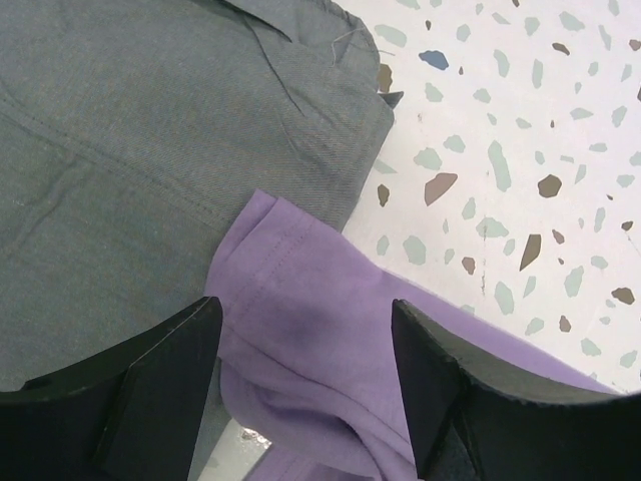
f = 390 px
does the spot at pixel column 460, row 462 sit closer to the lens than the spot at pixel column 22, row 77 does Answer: yes
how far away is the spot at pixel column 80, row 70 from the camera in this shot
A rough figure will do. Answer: about 16 centimetres
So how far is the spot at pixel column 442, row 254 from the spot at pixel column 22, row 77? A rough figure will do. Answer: about 22 centimetres
